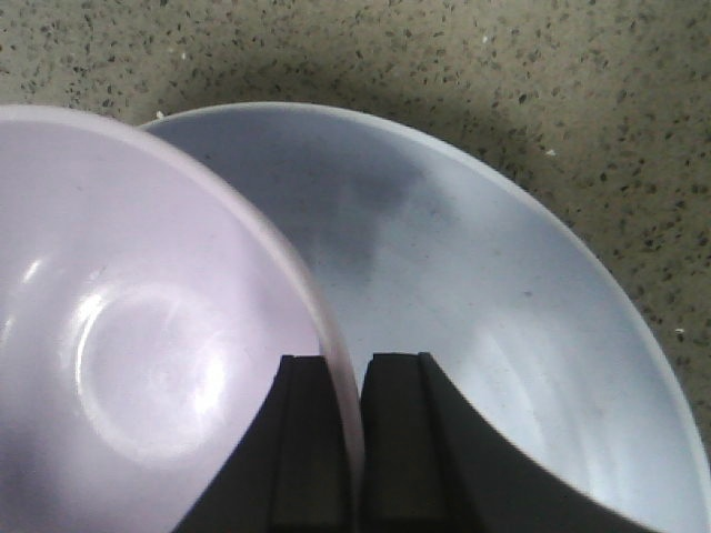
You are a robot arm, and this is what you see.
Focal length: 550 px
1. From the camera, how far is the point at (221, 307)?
Measured from the camera, the point at (221, 307) is 148 mm away.
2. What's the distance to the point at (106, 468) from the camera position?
The point at (106, 468) lies at roughly 159 mm from the camera.
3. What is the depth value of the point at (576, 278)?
The camera is separated from the point at (576, 278) by 147 mm.
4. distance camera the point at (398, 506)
The image puts the point at (398, 506) at a depth of 78 mm.
